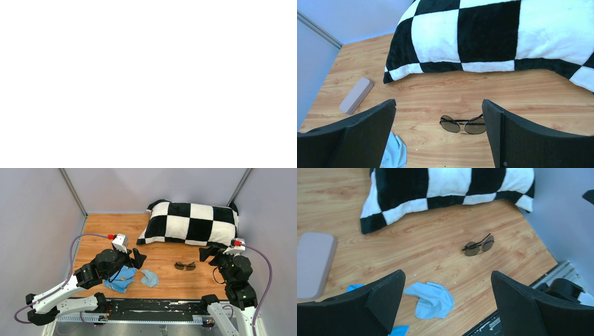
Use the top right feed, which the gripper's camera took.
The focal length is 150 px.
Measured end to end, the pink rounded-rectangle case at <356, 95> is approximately sixteen centimetres.
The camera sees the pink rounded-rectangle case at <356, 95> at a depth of sixty-two centimetres.
